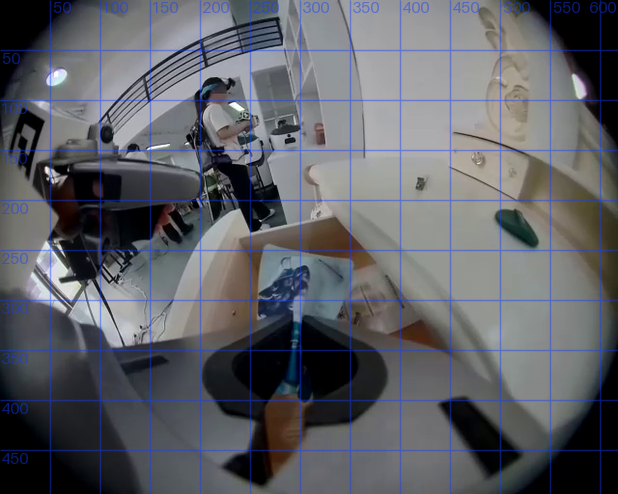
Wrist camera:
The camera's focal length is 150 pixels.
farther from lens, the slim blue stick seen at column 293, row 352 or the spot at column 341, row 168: The spot at column 341, row 168
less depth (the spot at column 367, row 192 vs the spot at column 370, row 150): The spot at column 367, row 192
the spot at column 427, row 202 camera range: 12.2 centimeters
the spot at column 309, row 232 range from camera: 24.9 centimeters
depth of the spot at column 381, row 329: 15.7 centimeters
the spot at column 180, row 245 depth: 208.4 centimeters
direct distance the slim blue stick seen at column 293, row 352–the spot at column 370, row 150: 100.9 centimeters
